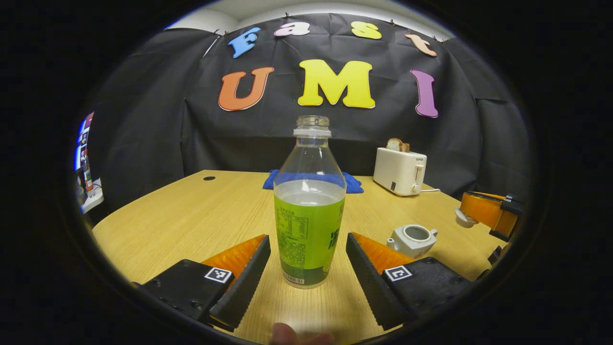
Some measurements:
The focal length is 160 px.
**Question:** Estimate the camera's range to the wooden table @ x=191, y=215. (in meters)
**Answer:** Estimated at 0.257 meters.

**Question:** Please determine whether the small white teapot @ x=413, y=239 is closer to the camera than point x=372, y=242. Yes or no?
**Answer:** No

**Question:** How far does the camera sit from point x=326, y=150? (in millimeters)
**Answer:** About 114 millimeters from the camera.

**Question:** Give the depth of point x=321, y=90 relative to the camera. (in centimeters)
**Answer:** Somewhere near 53.8 centimeters.

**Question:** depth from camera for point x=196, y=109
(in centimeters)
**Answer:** About 56.9 centimeters from the camera.

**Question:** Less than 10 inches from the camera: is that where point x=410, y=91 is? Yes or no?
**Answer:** No

